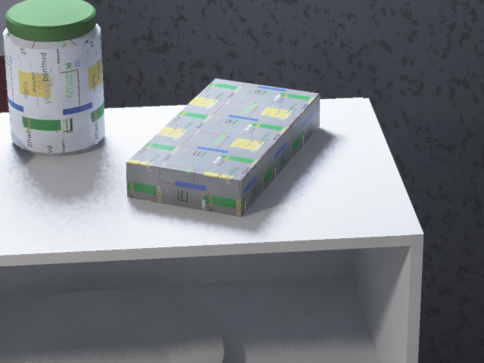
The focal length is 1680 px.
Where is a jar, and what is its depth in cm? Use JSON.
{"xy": [54, 76], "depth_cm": 149.6}
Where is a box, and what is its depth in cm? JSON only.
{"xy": [224, 147], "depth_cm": 146.9}
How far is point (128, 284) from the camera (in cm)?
171.7
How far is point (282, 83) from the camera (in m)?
1.981
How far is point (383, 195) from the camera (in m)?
1.458
